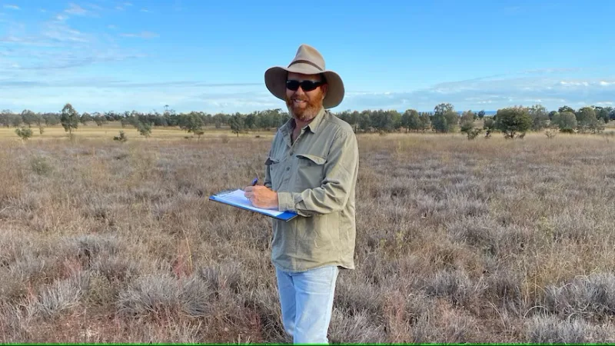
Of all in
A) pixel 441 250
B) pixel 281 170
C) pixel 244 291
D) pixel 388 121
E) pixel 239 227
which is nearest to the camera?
pixel 281 170

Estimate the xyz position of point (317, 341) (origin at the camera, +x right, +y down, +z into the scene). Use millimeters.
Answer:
(56, 909, 1873)

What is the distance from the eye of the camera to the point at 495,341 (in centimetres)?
272

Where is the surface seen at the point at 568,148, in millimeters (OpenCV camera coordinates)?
(13055, -1250, 17391)

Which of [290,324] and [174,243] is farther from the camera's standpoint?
[174,243]

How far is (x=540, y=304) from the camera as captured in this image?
3123mm

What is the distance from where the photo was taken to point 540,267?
11.8ft

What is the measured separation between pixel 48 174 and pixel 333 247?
11066 millimetres

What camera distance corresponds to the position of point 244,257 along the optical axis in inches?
161

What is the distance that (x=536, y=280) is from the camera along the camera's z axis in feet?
11.2

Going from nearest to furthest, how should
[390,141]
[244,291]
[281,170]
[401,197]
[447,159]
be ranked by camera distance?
[281,170] → [244,291] → [401,197] → [447,159] → [390,141]

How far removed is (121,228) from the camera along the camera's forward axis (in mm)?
5273

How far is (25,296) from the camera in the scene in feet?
10.6

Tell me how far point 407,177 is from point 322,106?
28.0ft

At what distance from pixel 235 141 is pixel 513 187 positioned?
923 inches

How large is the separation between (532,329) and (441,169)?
884 cm

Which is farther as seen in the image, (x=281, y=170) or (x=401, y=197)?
(x=401, y=197)

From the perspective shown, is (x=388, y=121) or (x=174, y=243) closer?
(x=174, y=243)

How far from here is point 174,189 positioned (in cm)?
821

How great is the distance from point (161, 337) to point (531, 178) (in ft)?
31.8

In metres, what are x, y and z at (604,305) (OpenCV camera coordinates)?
(2.57, 1.15, 3.01)

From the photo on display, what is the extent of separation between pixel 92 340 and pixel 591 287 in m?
4.25

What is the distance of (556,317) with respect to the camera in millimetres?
2885
